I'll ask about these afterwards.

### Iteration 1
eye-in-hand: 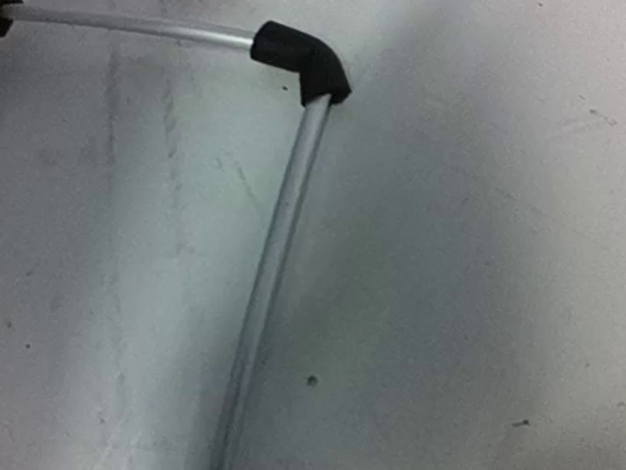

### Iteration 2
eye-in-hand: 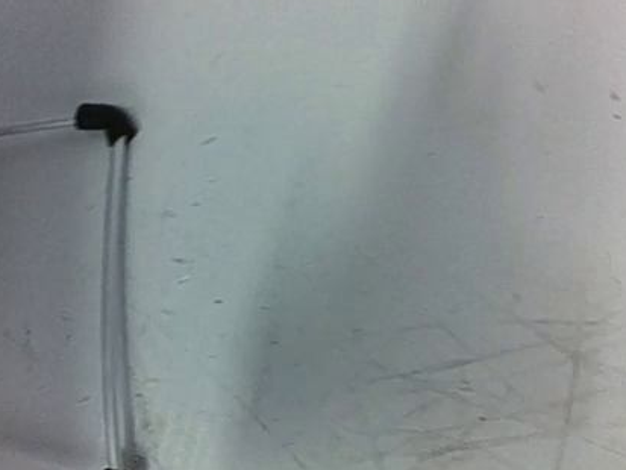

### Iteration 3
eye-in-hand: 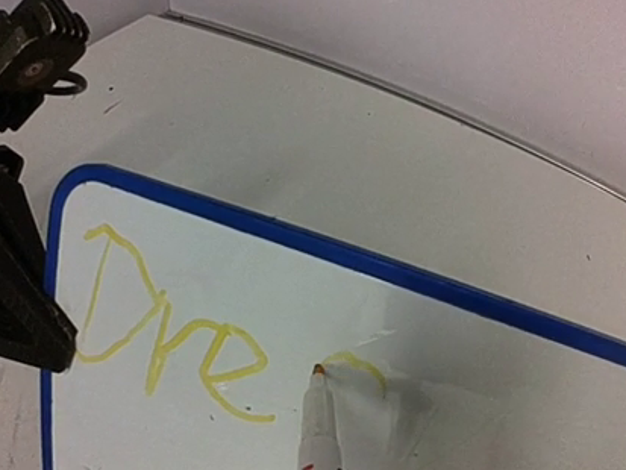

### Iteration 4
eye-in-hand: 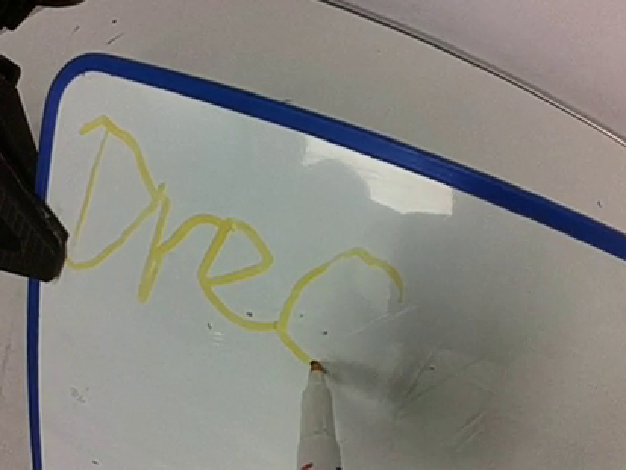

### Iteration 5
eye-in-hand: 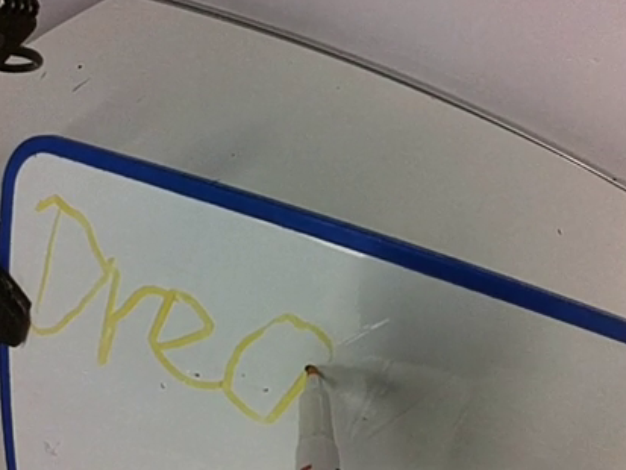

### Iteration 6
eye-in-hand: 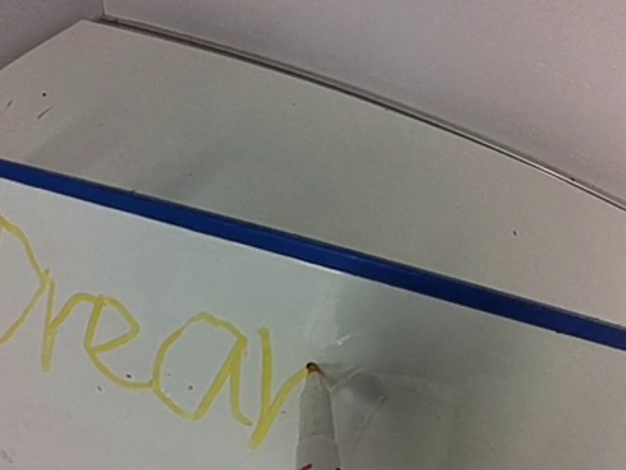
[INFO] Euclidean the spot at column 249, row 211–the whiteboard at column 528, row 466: 32.3 cm.
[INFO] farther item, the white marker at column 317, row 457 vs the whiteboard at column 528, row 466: The whiteboard.
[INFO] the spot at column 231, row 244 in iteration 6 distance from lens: 14.3 cm.
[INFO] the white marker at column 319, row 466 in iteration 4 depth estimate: 10.4 cm.
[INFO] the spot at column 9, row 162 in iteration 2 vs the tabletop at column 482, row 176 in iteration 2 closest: The tabletop at column 482, row 176 in iteration 2.
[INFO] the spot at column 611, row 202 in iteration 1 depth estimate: 10.5 cm.
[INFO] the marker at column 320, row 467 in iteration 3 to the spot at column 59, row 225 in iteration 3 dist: 12.3 cm.
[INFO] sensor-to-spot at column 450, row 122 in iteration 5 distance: 49.4 cm.
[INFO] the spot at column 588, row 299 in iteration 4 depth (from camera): 11.8 cm.
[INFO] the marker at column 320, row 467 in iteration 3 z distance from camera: 10.2 cm.
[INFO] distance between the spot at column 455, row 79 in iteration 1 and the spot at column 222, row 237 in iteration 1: 6.6 cm.
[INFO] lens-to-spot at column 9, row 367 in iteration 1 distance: 11.6 cm.
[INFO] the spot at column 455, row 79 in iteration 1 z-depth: 11.8 cm.
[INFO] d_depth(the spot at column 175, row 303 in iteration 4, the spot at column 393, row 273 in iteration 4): 2.4 cm.
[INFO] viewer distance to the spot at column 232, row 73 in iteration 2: 19.2 cm.
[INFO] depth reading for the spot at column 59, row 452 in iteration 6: 17.9 cm.
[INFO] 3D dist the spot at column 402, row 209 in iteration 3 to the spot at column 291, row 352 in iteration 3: 30.2 cm.
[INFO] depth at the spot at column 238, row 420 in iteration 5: 15.7 cm.
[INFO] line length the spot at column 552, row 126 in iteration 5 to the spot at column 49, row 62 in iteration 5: 57.1 cm.
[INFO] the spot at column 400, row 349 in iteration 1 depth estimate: 10.4 cm.
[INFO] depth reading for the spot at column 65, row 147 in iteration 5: 15.2 cm.
